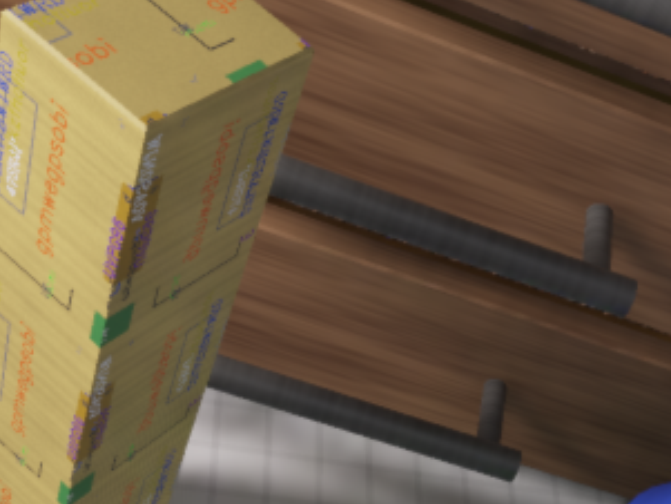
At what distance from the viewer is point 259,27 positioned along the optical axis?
256mm

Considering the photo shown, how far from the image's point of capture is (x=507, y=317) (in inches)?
15.19

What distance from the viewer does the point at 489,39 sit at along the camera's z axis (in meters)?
0.330

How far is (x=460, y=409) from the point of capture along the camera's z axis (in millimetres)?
420

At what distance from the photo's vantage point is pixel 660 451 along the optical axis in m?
0.416

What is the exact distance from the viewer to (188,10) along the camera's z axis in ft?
0.832

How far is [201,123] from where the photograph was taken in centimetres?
24.1
